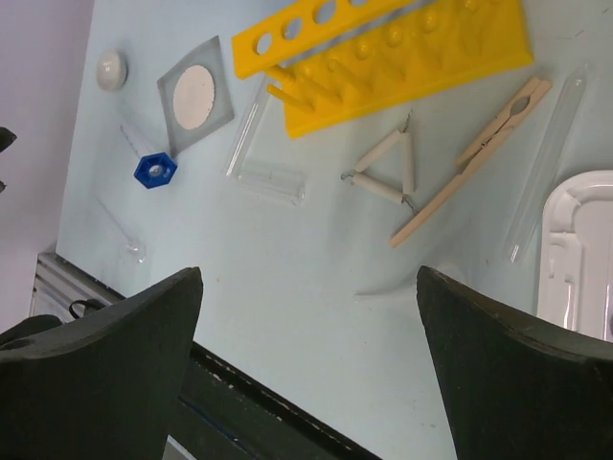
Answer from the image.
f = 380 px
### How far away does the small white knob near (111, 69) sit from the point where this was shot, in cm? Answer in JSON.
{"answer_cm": 58.3}

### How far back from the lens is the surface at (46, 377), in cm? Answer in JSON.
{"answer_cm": 6.2}

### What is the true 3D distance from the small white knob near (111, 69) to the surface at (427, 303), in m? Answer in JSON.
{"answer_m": 0.638}

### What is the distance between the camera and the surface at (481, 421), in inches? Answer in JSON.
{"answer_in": 3.7}

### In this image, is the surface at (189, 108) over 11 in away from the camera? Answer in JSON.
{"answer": true}

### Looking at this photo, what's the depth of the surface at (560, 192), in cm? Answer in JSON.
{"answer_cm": 27.5}

